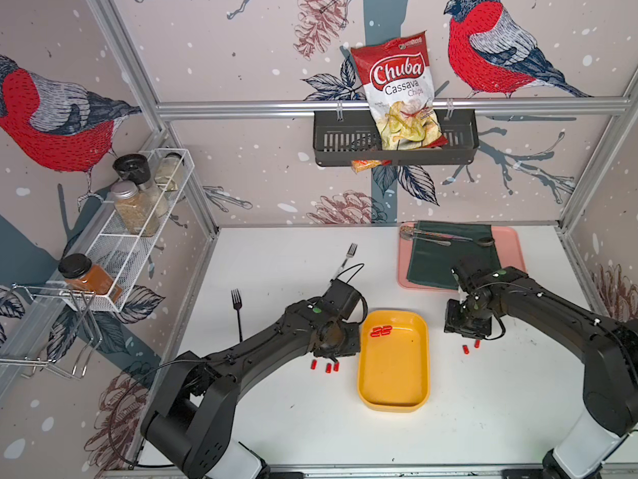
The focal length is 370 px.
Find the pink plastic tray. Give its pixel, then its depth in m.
(508, 241), 1.179 m
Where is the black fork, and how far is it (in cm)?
(235, 294), 105.1 cm
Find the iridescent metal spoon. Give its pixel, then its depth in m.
(410, 234), 1.202 m
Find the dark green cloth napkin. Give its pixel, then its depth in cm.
(441, 266), 111.9 cm
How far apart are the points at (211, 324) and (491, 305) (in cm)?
73.1
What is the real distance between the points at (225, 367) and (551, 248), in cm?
105.1
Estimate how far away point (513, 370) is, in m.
0.921
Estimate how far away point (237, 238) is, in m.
1.230
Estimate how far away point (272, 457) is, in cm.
80.2
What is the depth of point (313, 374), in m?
0.915
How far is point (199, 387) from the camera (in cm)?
49.1
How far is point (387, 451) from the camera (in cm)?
81.0
